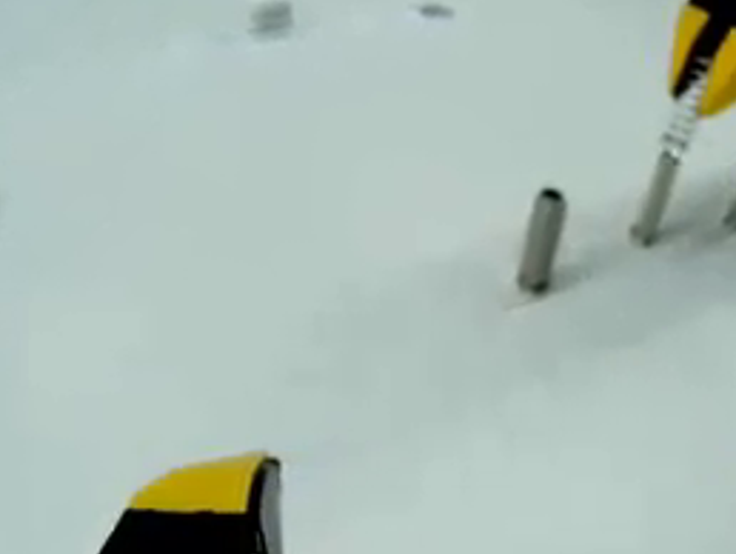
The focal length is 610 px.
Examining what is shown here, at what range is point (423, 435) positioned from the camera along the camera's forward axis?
239mm

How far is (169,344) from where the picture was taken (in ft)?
0.895

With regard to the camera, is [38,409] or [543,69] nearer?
[38,409]

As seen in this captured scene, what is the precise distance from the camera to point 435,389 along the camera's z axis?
255 mm

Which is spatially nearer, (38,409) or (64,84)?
(38,409)

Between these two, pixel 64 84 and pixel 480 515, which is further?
pixel 64 84

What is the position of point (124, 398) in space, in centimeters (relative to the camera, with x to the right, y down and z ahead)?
(-11.0, 5.6, 25.1)

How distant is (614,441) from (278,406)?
14.0cm

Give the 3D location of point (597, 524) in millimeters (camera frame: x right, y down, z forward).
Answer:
(81, 97, 205)

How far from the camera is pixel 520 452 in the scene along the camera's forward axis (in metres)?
0.231

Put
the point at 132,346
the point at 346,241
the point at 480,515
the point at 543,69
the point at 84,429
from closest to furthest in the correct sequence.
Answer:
the point at 480,515 → the point at 84,429 → the point at 132,346 → the point at 346,241 → the point at 543,69

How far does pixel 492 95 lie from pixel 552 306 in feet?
0.695

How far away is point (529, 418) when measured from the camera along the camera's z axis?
242 millimetres

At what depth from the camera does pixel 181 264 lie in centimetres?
30.9

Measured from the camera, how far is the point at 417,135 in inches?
15.42

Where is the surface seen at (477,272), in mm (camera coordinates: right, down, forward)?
(55, -2, 304)

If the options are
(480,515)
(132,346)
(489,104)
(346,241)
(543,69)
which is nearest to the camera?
(480,515)

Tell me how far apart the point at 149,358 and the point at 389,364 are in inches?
4.34

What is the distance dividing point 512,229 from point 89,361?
230mm

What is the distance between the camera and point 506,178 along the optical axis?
1.174 ft

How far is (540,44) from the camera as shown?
50.3 cm

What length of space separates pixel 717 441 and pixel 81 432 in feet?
0.891

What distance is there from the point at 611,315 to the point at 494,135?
0.543 feet
